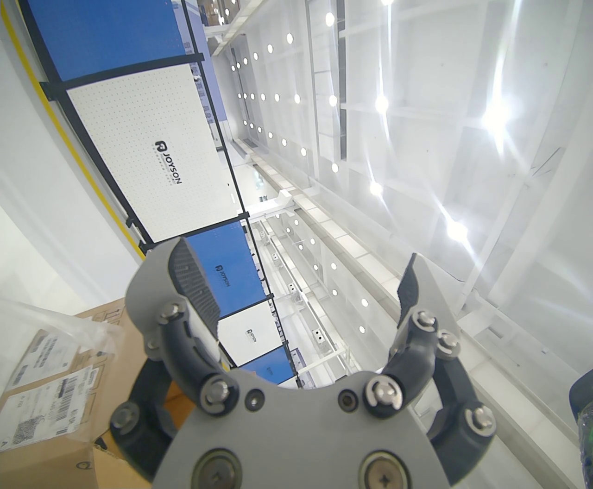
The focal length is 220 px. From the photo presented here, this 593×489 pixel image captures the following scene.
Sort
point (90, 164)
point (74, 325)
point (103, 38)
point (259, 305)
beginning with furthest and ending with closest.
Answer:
point (259, 305) → point (90, 164) → point (103, 38) → point (74, 325)

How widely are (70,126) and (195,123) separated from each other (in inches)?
38.16

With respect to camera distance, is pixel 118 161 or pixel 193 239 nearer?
pixel 118 161

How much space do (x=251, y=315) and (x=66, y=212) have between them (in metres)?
2.659

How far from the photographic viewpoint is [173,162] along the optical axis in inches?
80.06

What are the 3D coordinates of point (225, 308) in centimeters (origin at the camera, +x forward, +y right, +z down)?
(327.5, -114.3, 95.2)

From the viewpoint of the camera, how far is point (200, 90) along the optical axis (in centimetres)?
183.3

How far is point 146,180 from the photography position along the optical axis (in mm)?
2011

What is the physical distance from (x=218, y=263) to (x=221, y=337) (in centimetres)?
148.3

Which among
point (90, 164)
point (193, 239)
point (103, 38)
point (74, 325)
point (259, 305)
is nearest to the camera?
point (74, 325)

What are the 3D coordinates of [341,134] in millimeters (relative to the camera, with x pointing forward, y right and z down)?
(9465, 1655, -4741)

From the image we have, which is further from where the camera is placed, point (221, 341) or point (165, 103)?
point (221, 341)

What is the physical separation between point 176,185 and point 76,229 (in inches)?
36.14

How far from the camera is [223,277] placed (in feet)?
9.745

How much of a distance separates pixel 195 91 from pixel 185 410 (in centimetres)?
225.0

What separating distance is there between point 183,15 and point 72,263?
1.940 metres

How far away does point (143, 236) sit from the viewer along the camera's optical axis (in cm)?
226.8

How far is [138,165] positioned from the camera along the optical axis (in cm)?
192.5

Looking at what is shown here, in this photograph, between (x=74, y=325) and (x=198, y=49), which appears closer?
(x=74, y=325)

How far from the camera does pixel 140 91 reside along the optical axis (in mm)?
1666

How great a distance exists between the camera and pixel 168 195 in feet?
7.101

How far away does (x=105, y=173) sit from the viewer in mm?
1851

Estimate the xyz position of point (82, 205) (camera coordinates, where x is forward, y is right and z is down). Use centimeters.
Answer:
(155.5, -163.9, -28.7)
